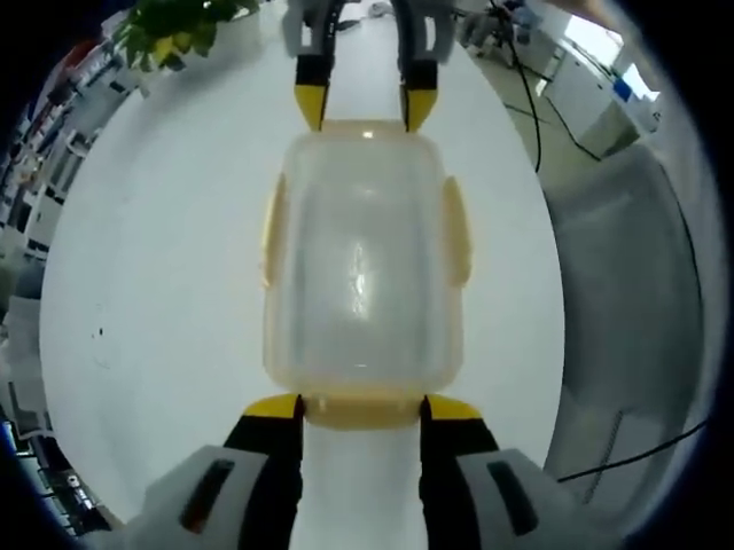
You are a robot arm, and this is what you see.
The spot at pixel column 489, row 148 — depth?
23.2 cm
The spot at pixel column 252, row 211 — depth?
21.3 cm
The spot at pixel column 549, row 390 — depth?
17.5 cm
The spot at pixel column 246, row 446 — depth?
6.3 cm
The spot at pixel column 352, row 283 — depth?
17.1 cm
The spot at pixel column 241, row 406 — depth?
17.5 cm
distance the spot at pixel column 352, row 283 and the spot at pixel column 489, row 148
24.0 cm
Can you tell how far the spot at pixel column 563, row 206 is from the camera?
21.0 cm
